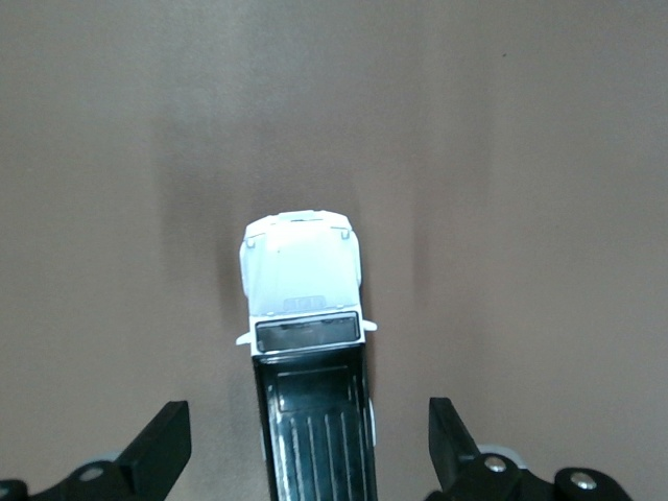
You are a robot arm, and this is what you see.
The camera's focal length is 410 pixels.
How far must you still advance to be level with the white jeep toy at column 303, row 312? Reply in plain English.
The forward distance from the fingertips along the gripper's axis to the white jeep toy at column 303, row 312 is 0.5 cm.

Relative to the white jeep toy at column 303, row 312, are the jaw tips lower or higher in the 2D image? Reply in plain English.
In the 2D image, the jaw tips appear lower than the white jeep toy at column 303, row 312.

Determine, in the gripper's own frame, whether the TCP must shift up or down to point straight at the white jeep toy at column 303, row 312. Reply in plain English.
To aim directly at the white jeep toy at column 303, row 312, the end effector must shift, in its own frame, up.

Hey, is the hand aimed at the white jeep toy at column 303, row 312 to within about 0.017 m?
No

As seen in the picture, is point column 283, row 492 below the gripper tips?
Yes.

